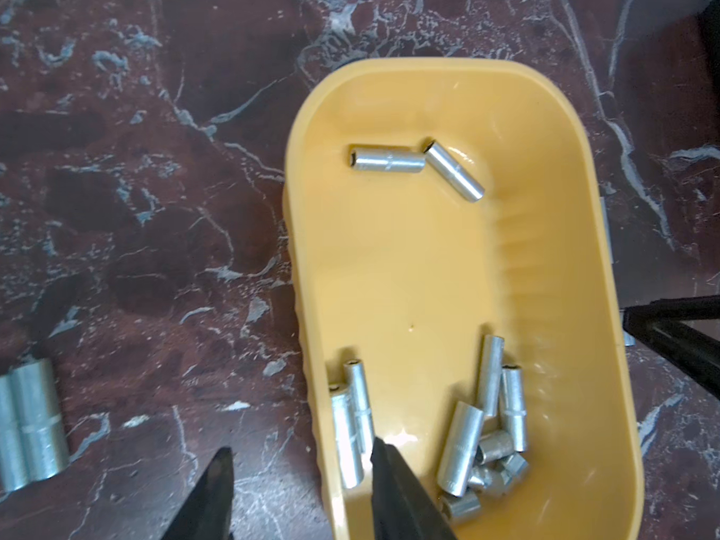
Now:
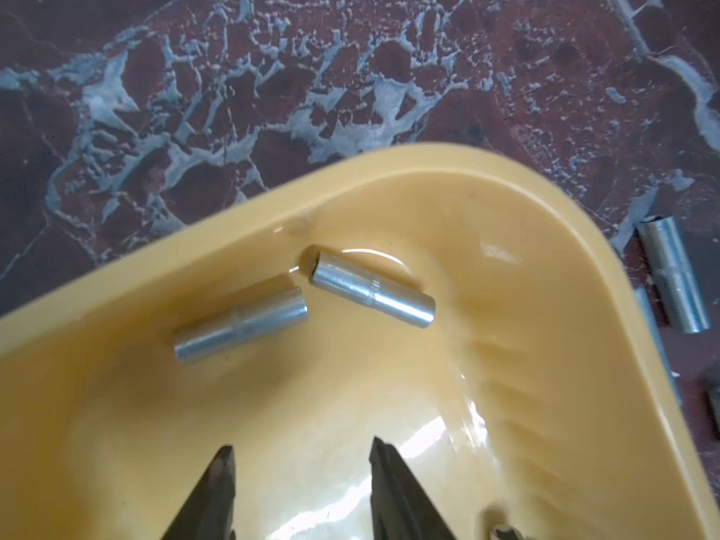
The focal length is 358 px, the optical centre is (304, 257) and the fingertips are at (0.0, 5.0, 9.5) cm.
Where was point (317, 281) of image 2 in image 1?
[427, 155]
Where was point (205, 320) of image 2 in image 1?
[374, 147]
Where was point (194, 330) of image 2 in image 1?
[368, 151]
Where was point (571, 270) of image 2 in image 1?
[569, 155]
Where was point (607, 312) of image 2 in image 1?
[584, 184]
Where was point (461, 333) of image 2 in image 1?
[493, 215]
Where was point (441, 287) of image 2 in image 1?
[488, 186]
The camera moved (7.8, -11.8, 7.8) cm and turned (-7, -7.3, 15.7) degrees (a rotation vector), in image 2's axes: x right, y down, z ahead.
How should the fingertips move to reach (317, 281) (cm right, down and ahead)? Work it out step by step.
In image 1: (427, 155)
Lens distortion: small
With the camera's turn undone = (427, 155) rotated by (7, 7.3, -15.7) degrees = (445, 60)
Shift in y = 60 - 281 = -221 px
Pixels from centre = 60 - 257 = -197 px
Depth = (focal length · move down - pixels from centre · move ahead) / shift = (358 · (-11.8) - (-197) · 7.8) / (-221) = (-4224.4 - (-1536.6)) / (-221) = -2687.8 / (-221) = 12.2 cm
Right of the camera = (x - centre x) · depth / focal length = (317 - 304) · 12.2 / 358 = 0.4 cm
Down from the camera = (y - centre y) · depth / focal length = (281 - 257) · 12.2 / 358 = 0.8 cm
From the fingertips = (right, down, depth) - fingertips = (0.4, 0.8, 12.2) - (0.0, 5.0, 9.5) = (0.4, -4.2, 2.7) cm
If I closed now, would that point be between the fingertips? no
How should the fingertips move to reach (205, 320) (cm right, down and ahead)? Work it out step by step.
In image 1: (374, 147)
Lens distortion: small
With the camera's turn undone = (374, 147) rotated by (7, 7.3, -15.7) degrees = (385, 71)
Shift in y = 71 - 320 = -249 px
Pixels from centre = 71 - 257 = -186 px
Depth = (focal length · move down - pixels from centre · move ahead) / shift = (358 · (-11.8) - (-186) · 7.8) / (-249) = (-4224.4 - (-1450.8)) / (-249) = -2773.6 / (-249) = 11.1 cm
Right of the camera ≈ -3.1 cm
Down from the camera ≈ 1.8 cm
From the fingertips = (right, down, depth) - fingertips = (-3.1, 1.8, 11.1) - (0.0, 5.0, 9.5) = (-3.1, -3.2, 1.6) cm
If I closed now, would that point be between the fingertips? no
